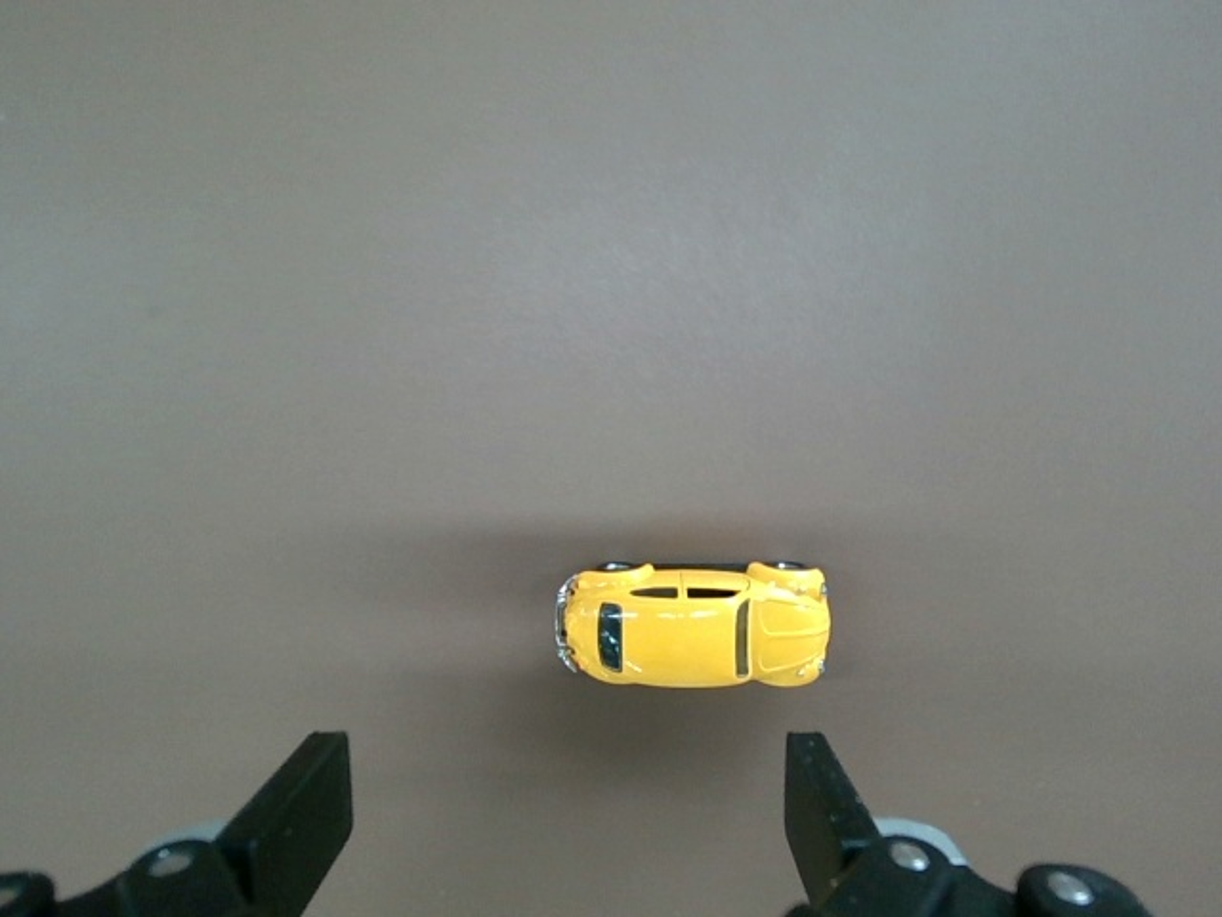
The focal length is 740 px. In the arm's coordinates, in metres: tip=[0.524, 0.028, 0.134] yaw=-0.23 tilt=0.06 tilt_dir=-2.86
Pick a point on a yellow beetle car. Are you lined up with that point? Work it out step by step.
Yellow beetle car: at (663, 625)
Spot straight below the gripper: (608, 587)
Error right in the picture ≈ 0.021 m
Error up in the picture ≈ -0.011 m
Picture right, in the arm's axes = (cos(yaw), sin(yaw)) = (cos(-0.23), sin(-0.23)) = (0.974, -0.228)
Picture up, in the arm's axes = (-sin(yaw), cos(yaw)) = (0.228, 0.974)
Move = error right × picture right + error up × picture up = 0.021 × (0.974, -0.228) + (-0.011) × (0.228, 0.974) = (0.018, -0.016) m
Goal = tip + move = (0.524, 0.028) + (0.018, -0.016) = (0.542, 0.012) m
Length of the move = √(0.018² + (-0.016)²) = 0.024 m
Lined up (within 0.02 m)? 0.024 ≥ 0.02, so no
